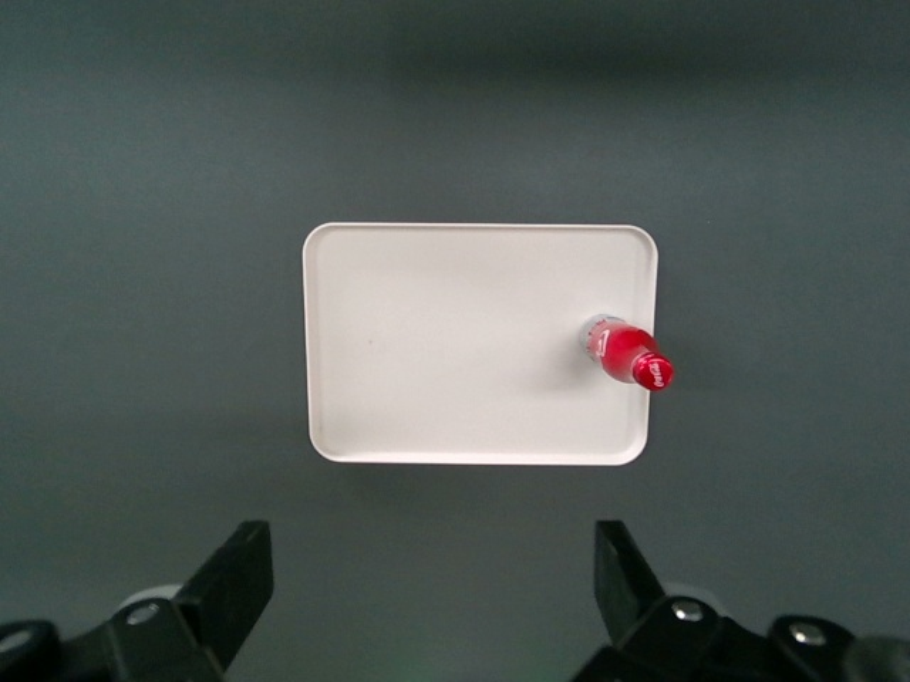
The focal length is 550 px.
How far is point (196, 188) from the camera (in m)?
0.582
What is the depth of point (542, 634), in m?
0.651
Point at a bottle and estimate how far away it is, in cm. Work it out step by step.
Position in the image: (627, 354)
Opposite edges: (618, 379), (640, 328)
Size in pixels = sqrt((640 - 618)^2 + (379 - 328)^2) = 56 px
Physical size ≈ 5.0 cm
Distance = focal length * physical size / size in pixels = 550 * 5.0 / 56 = 49.1 cm
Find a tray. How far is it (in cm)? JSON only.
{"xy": [455, 341], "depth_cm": 60.2}
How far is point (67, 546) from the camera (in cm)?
63.6
